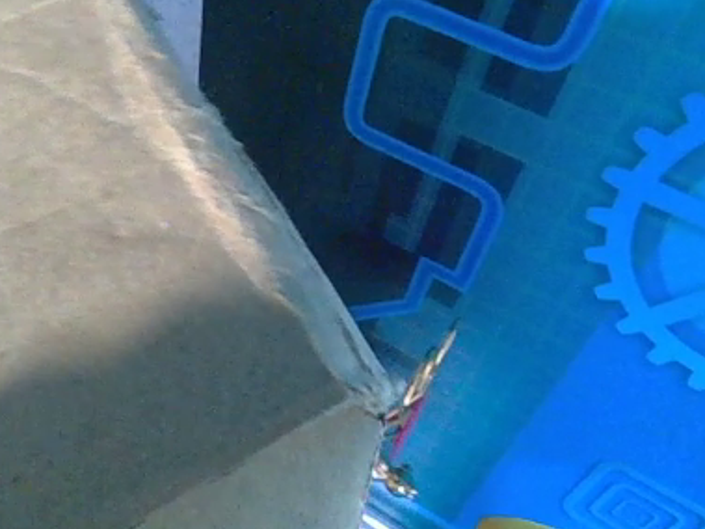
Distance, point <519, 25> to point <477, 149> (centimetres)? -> 10.2 cm
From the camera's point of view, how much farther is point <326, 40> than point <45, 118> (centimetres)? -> 48.8 cm
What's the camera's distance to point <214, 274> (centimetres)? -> 7.7 cm
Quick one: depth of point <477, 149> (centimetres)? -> 56.8 cm
